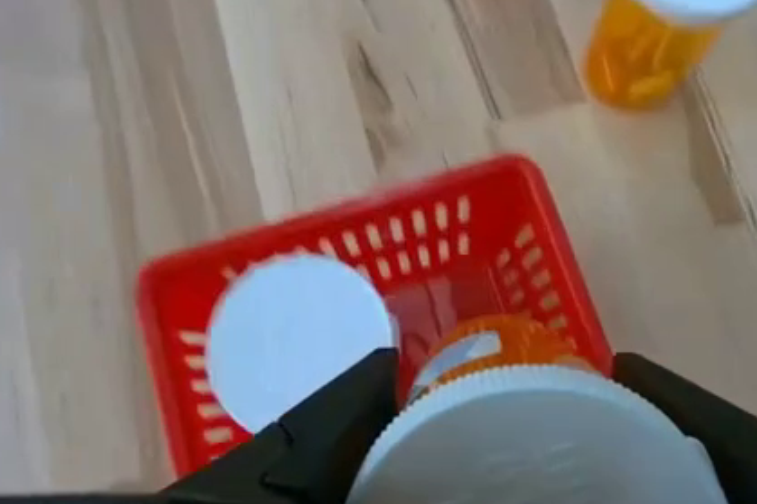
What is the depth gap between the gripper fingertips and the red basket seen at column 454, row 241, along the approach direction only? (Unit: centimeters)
Approx. 9.0 centimeters.
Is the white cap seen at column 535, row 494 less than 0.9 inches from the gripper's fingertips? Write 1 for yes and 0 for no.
0
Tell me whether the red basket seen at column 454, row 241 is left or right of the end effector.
Easy: left.
